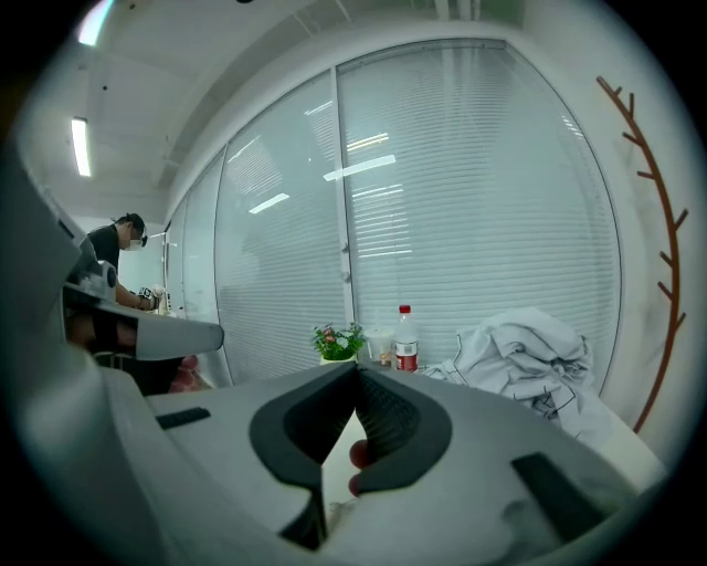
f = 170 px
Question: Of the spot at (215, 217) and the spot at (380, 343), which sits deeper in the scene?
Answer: The spot at (215, 217).

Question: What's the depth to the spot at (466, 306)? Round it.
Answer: 0.45 m.

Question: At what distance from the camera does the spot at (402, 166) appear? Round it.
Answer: 0.50 m.

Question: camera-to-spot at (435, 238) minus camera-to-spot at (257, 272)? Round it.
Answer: -0.33 m.

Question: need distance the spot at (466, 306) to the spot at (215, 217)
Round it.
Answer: 1.66 m.

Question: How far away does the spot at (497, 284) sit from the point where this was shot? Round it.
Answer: 0.41 m.

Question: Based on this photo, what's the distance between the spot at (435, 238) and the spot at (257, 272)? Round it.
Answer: 0.84 m.

